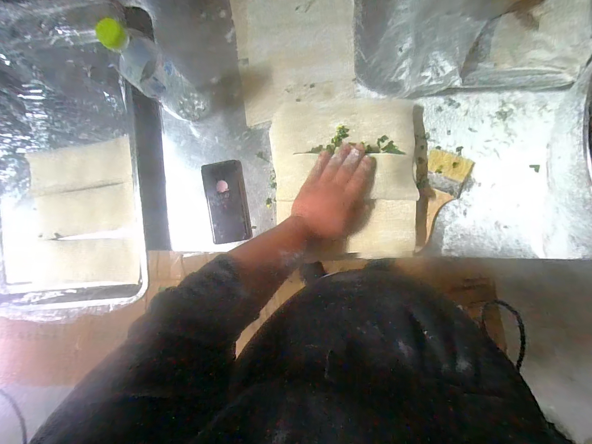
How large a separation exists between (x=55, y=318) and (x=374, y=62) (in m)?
0.784

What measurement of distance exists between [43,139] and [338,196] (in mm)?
657

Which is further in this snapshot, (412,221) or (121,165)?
(121,165)

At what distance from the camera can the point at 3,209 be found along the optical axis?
59.5cm

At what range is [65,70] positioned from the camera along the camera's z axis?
540mm

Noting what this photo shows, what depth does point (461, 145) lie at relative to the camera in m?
0.538

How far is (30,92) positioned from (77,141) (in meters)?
0.137

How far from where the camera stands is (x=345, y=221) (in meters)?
0.440

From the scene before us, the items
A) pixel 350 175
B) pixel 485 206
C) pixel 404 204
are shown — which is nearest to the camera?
pixel 350 175

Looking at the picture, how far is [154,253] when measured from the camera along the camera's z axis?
0.550 m

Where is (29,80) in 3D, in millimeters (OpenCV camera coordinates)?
(-555, -295, 570)

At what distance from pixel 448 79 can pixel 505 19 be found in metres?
0.209

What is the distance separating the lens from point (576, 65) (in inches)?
18.63

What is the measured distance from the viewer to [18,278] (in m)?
0.659

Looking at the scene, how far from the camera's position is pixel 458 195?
1.745ft

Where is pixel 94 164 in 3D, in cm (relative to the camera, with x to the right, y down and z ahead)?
(-42.1, -12.1, 57.3)

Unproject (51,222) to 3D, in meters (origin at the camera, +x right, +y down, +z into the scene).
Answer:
(-0.530, 0.001, 0.592)

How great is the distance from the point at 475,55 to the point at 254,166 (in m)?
0.484

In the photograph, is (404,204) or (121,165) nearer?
(404,204)

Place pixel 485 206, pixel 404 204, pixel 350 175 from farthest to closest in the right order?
pixel 485 206, pixel 404 204, pixel 350 175

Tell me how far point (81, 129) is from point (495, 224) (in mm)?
882

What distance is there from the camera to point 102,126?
0.592m

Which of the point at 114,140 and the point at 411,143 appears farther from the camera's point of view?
the point at 114,140
